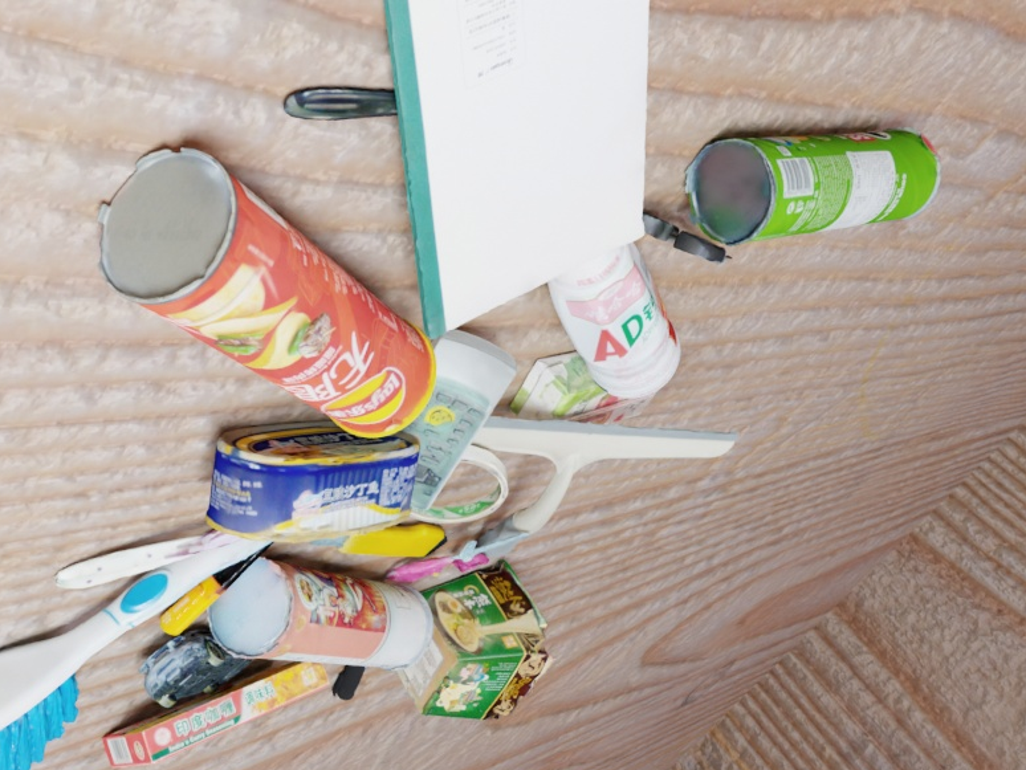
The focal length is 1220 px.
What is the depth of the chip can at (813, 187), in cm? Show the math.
Edge pixels: (686, 195), (939, 179)
Actual size across the line of sight ≈ 17.9 cm
Size in pixels = √((939 - 686)² + (195 - 179)²) = 254 px
Depth = focal length · actual size / size in pixels = 1220 · 17.9 / 254 = 86.0 cm
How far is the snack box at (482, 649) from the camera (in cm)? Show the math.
Edge pixels: (498, 561), (498, 718)
Actual size across the line of sight ≈ 14.2 cm
Size in pixels = 718 - 561 = 157 px
Depth = focal length · actual size / size in pixels = 1220 · 14.2 / 157 = 110.3 cm
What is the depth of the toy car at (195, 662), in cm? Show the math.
Edge pixels: (149, 698), (227, 650)
Actual size across the line of sight ≈ 6.5 cm
Size in pixels = √((227 - 149)² + (698 - 650)²) = 92 px
Depth = focal length · actual size / size in pixels = 1220 · 6.5 / 92 = 86.2 cm
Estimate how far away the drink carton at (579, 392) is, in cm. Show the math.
Edge pixels: (519, 388), (651, 397)
Actual size across the line of sight ≈ 10.0 cm
Size in pixels = √((651 - 519)² + (397 - 388)²) = 132 px
Depth = focal length · actual size / size in pixels = 1220 · 10.0 / 132 = 92.4 cm
